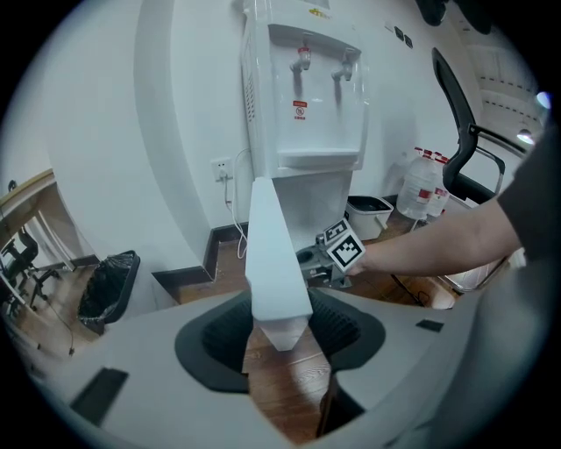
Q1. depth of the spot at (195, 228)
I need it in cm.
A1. 47 centimetres

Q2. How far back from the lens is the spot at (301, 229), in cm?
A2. 48 centimetres

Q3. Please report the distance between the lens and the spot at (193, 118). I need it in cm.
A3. 37 centimetres

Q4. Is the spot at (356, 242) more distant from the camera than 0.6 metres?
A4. nope

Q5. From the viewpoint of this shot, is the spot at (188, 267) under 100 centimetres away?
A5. yep

